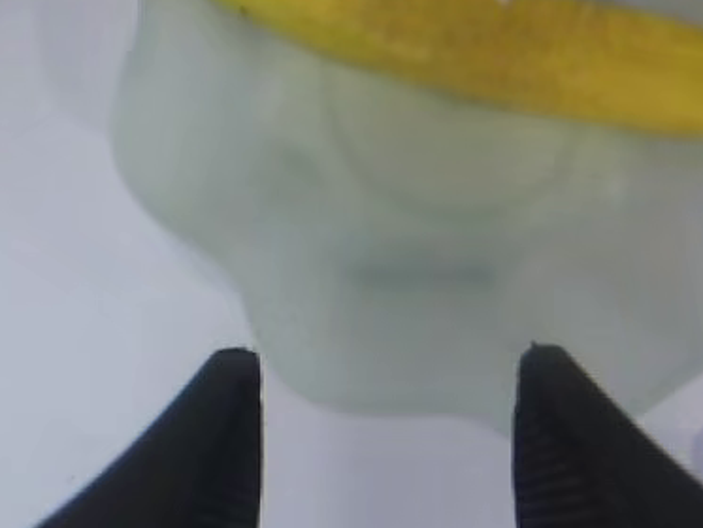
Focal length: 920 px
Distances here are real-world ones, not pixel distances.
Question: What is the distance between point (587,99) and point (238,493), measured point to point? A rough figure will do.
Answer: Roughly 22 centimetres.

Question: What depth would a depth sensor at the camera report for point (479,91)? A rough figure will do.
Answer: Roughly 29 centimetres.

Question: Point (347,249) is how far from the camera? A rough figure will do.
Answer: Roughly 29 centimetres.

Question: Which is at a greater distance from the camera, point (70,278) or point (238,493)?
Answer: Point (70,278).

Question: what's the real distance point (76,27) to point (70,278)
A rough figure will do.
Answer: Roughly 7 centimetres.

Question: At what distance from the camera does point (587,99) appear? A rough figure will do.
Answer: Roughly 29 centimetres.

